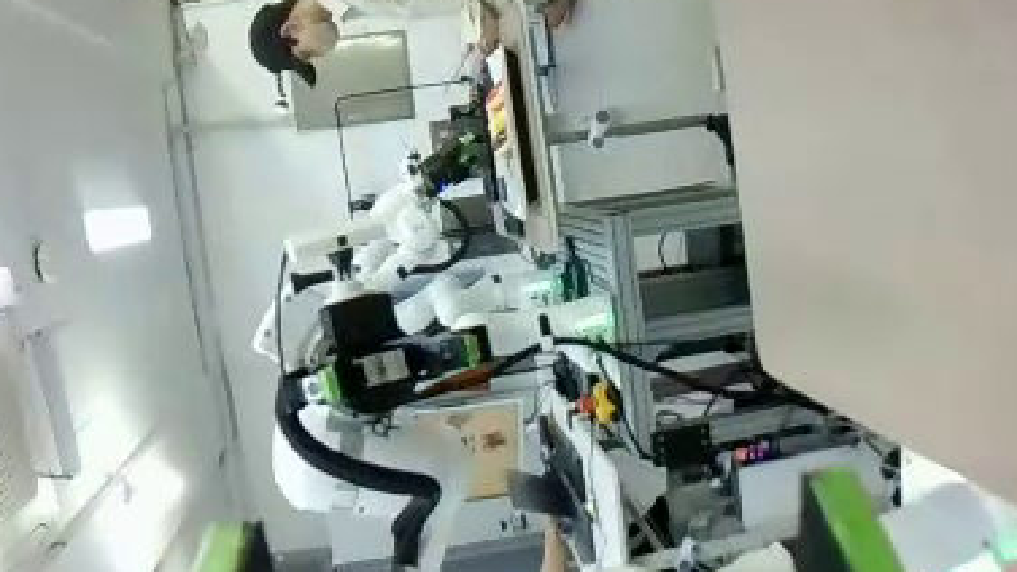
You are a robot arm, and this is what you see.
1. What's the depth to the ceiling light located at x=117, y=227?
4.388 m
